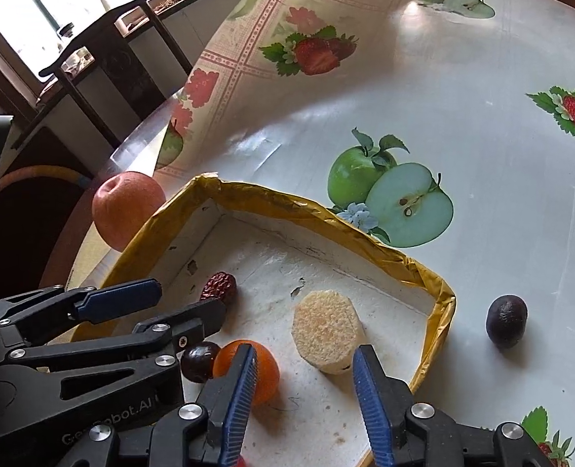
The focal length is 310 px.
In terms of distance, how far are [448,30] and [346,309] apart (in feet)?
0.921

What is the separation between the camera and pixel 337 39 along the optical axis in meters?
0.269

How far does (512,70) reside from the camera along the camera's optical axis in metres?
0.187

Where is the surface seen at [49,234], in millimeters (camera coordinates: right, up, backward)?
(-1006, 34, -1045)

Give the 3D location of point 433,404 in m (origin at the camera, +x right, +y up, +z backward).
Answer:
(0.075, -0.086, -0.130)

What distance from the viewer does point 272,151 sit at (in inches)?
10.00

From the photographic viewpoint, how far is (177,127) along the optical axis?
0.945 ft

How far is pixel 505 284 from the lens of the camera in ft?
0.475

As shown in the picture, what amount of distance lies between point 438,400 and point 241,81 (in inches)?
12.26

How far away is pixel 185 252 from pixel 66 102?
1044 mm

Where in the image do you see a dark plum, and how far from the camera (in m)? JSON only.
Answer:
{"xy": [505, 320], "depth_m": 0.123}

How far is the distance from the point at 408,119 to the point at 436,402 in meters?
0.192

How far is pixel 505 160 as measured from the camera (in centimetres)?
16.9

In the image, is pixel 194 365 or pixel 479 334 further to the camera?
pixel 194 365

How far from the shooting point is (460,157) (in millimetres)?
183

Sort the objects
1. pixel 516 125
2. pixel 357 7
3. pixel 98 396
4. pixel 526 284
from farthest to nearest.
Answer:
pixel 357 7, pixel 516 125, pixel 526 284, pixel 98 396

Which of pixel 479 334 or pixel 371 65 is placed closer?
pixel 479 334

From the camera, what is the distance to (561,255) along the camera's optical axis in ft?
0.439

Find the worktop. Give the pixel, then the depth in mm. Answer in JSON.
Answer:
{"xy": [522, 208], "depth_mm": 155}
